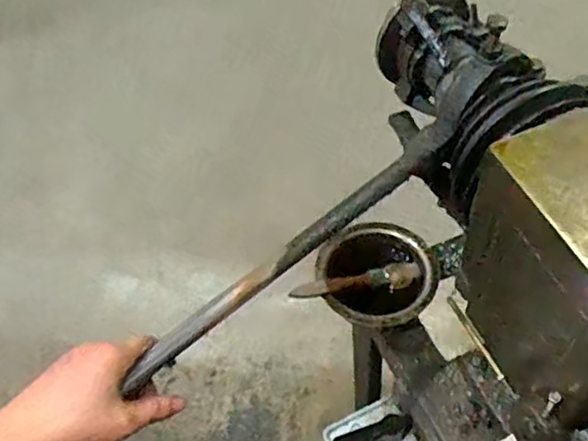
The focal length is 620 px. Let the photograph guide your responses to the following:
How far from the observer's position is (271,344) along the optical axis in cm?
151.4

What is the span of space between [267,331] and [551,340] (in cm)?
111.5

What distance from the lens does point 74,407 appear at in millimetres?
421

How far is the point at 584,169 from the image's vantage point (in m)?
0.43

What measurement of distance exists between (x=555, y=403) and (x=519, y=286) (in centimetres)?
9.8

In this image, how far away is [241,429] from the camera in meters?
1.39

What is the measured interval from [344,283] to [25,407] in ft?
1.14

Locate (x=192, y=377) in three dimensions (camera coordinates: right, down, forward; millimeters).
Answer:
(-229, 371, 1451)

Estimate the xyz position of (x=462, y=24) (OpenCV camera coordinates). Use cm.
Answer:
(16.9, -19.0, 62.9)

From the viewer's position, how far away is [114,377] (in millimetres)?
444

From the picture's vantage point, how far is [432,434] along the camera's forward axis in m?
0.63

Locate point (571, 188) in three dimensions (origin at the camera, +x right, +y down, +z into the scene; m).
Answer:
(0.195, -0.022, 0.418)

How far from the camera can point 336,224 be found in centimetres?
52.3

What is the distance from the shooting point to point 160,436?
137.8 centimetres

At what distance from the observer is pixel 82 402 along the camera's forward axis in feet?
1.39
